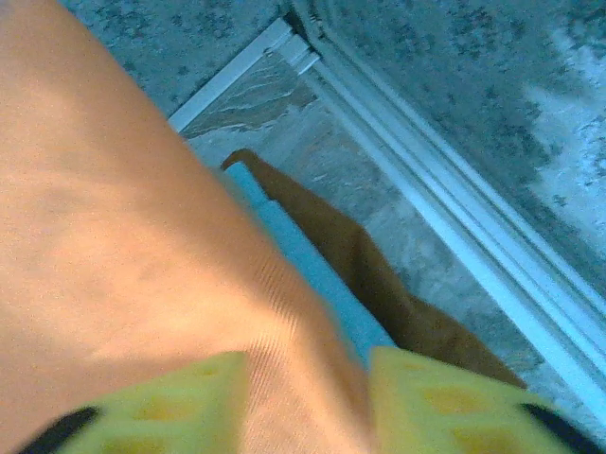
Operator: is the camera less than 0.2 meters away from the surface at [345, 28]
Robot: nope
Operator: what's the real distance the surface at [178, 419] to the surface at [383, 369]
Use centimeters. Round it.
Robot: 4 centimeters
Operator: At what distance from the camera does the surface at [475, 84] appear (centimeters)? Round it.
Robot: 26 centimeters
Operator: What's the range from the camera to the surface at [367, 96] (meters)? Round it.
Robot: 0.36 meters
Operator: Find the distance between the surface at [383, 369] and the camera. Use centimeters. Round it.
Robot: 8 centimeters
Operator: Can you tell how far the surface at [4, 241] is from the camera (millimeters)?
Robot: 177 millimeters
